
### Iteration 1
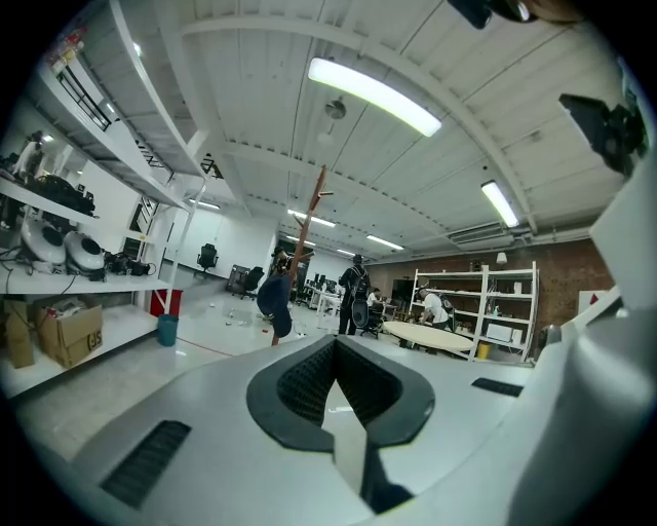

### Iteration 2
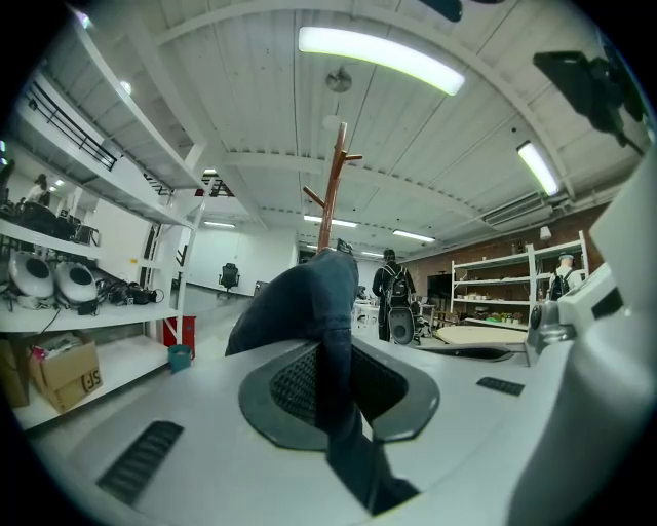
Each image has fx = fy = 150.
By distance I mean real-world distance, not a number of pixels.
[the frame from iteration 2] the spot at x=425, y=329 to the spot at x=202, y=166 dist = 5.35 m
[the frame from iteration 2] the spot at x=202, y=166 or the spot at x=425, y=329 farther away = the spot at x=425, y=329
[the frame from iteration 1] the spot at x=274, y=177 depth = 2.90 m
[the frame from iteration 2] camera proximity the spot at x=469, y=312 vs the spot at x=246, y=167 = the spot at x=246, y=167
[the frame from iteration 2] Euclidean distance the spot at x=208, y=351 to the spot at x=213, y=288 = 3.60 m
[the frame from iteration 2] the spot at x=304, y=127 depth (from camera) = 1.55 m
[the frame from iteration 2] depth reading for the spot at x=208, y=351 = 1.48 m
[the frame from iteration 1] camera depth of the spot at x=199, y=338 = 1.42 m
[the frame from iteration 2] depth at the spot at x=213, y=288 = 4.25 m
